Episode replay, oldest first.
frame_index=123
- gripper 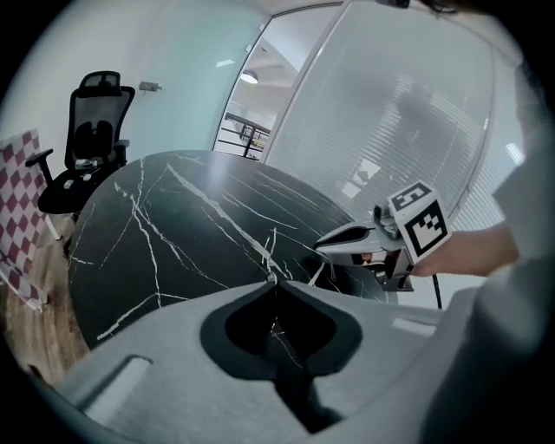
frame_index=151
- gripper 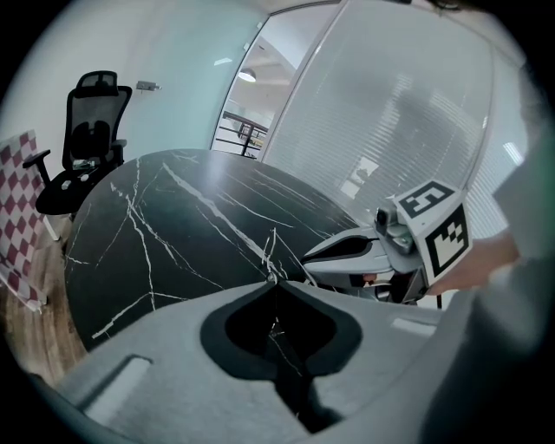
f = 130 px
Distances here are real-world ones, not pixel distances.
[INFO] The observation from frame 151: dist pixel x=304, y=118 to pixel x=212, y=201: 31.4 in
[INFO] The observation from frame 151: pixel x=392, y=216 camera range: 4.8 in
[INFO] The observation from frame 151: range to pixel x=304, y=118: 26.8 in
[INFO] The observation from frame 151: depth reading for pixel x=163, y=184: 7.8 in
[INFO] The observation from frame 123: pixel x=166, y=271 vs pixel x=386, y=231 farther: pixel x=386, y=231
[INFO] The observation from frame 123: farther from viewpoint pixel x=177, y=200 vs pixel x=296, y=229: pixel x=296, y=229
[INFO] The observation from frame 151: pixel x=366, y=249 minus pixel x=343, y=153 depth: -18.5 in
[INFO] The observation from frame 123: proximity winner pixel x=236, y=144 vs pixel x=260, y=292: pixel x=260, y=292
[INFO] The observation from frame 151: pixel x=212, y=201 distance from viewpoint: 8.9 in
